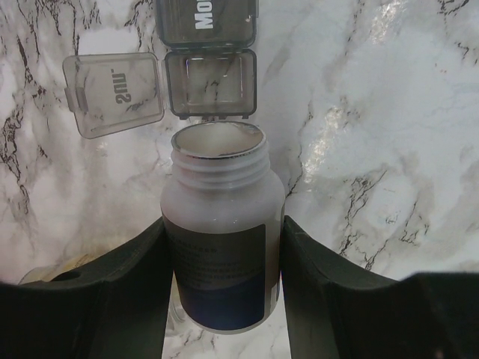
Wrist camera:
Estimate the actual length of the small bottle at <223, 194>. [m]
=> 0.091
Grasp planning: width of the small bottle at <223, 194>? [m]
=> 0.044
